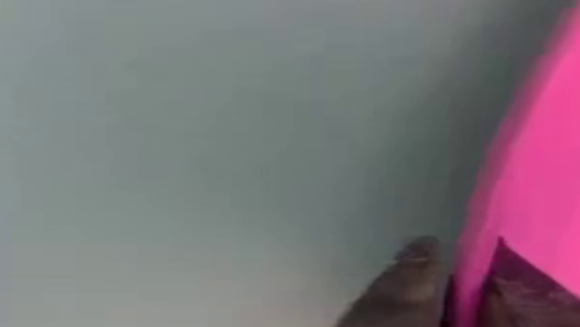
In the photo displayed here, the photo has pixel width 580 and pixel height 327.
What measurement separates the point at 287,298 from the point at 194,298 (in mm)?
17

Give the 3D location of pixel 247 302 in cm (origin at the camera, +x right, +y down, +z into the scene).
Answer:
(-0.7, 2.6, 12.0)

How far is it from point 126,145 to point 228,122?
1.6cm

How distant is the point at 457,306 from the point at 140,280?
2.13 inches

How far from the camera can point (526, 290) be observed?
0.080 meters

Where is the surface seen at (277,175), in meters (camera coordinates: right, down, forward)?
(-0.002, 0.002, 0.114)

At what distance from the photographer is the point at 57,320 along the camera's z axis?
0.368ft

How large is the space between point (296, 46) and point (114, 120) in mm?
31

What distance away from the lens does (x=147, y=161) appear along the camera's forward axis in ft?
0.354

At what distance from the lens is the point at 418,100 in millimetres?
116

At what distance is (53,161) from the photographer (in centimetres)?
10.5

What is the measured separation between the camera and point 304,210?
0.385ft

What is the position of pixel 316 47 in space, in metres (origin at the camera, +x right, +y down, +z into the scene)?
(0.005, -0.020, 0.109)

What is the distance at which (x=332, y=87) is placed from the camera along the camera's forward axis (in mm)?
112

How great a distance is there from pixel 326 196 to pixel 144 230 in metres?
0.032

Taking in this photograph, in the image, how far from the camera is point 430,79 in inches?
4.55

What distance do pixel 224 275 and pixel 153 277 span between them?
0.039 feet

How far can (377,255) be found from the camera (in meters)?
0.123
